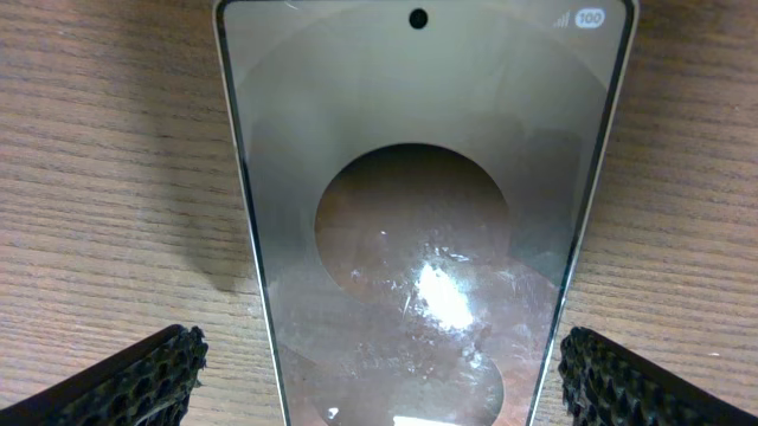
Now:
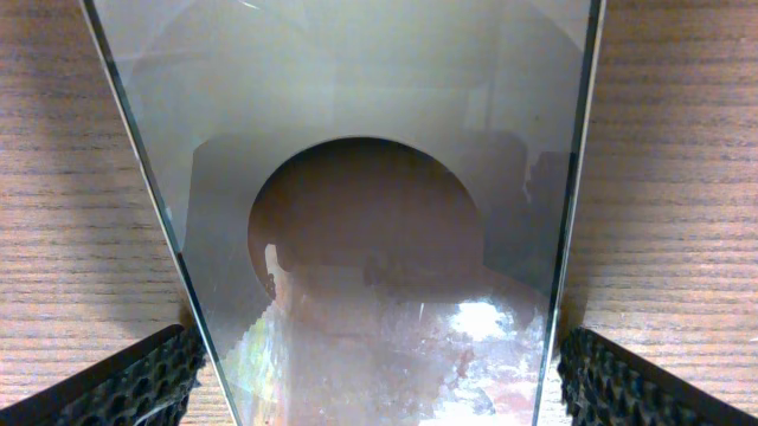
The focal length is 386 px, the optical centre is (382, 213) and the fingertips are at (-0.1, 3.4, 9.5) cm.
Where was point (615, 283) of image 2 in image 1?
[605, 291]
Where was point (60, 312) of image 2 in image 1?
[128, 255]
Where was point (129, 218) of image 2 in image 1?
[208, 182]
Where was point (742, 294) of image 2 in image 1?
[707, 314]
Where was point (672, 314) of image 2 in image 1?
[648, 324]
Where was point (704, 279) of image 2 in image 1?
[678, 298]
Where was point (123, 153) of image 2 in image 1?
[218, 127]
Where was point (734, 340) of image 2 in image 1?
[695, 352]
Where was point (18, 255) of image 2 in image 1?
[104, 200]
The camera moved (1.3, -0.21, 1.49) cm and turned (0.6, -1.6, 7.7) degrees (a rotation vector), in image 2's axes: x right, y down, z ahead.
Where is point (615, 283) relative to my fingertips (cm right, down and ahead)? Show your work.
Match in image 1: (605, 291)
Lens distortion: small
Corrected for the turn = (605, 291) rotated by (-0.6, 1.6, -7.7) degrees = (629, 265)
Parallax in y = 265 − 283 = -18 px
Pixels from centre = 265 − 213 = 52 px
Depth = (focal length × move down − pixels from centre × move ahead) ÷ parallax = (386 × (-0.21) − 52 × 1.49) ÷ (-18) = (-81.06 − 77.48) ÷ (-18) = -158.54 ÷ (-18) = 8.8 cm
Right of the camera = (x − centre x) × depth ÷ focal length = (615 − 382) × 8.8 ÷ 386 = 5.3 cm
Down from the camera = (y − centre y) × depth ÷ focal length = (283 − 213) × 8.8 ÷ 386 = 1.6 cm
Offset = (right, down, depth) − fingertips = (5.3, 1.6, 8.8) − (-0.1, 3.4, 9.5) = (5.4, -1.8, -0.7) cm
Is that point where the fingertips would close? no
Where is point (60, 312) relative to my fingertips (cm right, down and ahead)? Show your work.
Match in image 1: (128, 255)
Lens distortion: small
Corrected for the turn = (128, 255) rotated by (-0.6, 1.6, -7.7) degrees = (151, 291)
Parallax in x = 151 − 60 = 91 px
Pixels from centre = 151 − 382 = -231 px
Depth = (focal length × move right − pixels from centre × move ahead) ÷ parallax = (386 × 1.3 − (-231) × 1.49) ÷ 91 = (501.8 − (-344.19)) ÷ 91 = 845.99 ÷ 91 = 9.3 cm
Right of the camera = (x − centre x) × depth ÷ focal length = (60 − 382) × 9.3 ÷ 386 = -7.8 cm
Down from the camera = (y − centre y) × depth ÷ focal length = (312 − 213) × 9.3 ÷ 386 = 2.4 cm
Offset = (right, down, depth) − fingertips = (-7.8, 2.4, 9.3) − (-0.1, 3.4, 9.5) = (-7.7, -1.0, -0.2) cm
Is that point where the fingertips would close? no
